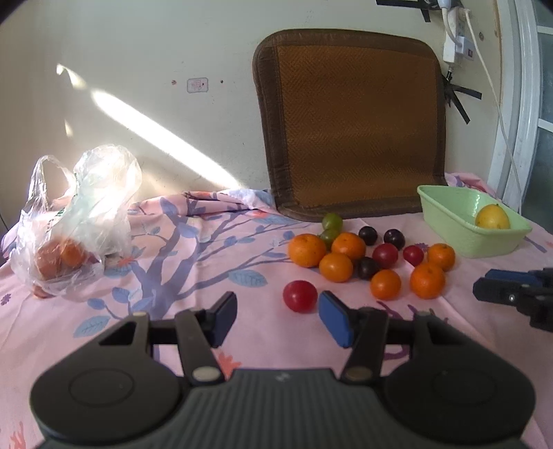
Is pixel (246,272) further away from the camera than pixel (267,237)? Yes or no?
no

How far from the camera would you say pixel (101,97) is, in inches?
12.0

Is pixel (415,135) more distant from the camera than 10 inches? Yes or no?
yes

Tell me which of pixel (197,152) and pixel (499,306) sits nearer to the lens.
pixel (499,306)

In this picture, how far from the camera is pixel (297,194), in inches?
17.9

